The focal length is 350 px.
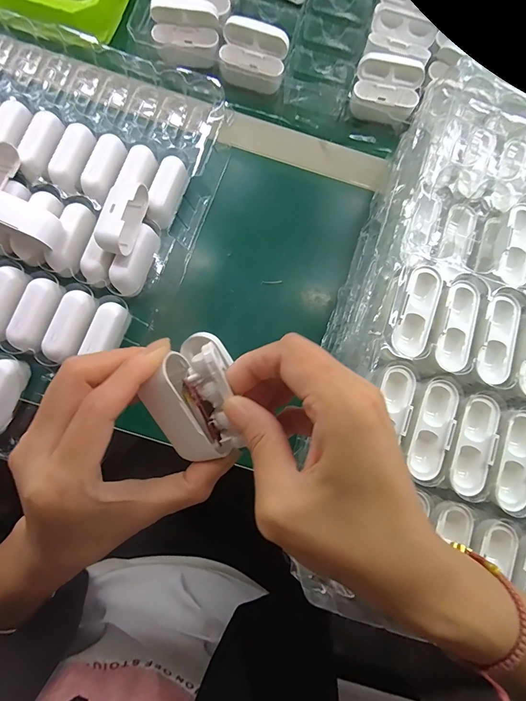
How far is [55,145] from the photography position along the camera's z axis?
0.32 m

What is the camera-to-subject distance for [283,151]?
14.61 inches

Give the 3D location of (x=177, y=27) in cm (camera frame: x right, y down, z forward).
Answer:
(-8.6, -32.4, 35.3)

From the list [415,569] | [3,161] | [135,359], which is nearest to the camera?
[415,569]

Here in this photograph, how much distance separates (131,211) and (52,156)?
0.10 meters

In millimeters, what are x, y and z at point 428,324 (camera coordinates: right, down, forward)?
(114, -18, 243)

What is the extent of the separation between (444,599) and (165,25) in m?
0.50

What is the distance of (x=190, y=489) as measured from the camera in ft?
0.64

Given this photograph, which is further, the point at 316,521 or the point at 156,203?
the point at 156,203

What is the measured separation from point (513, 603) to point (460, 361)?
0.467ft

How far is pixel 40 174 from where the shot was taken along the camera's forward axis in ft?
1.05

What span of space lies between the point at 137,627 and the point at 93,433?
10.69 inches

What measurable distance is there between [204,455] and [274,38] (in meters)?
0.39

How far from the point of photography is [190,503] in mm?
198

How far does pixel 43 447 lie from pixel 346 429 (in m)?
0.14

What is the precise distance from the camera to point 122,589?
0.34 m

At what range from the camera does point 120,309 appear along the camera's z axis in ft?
0.99

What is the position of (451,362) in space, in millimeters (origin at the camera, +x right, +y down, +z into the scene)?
(130, 8, 245)

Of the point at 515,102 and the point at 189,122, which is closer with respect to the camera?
the point at 515,102

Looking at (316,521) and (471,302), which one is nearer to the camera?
(316,521)

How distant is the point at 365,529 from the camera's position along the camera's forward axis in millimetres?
131

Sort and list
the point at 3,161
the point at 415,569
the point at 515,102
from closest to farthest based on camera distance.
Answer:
the point at 415,569
the point at 515,102
the point at 3,161

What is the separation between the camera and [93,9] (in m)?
0.36
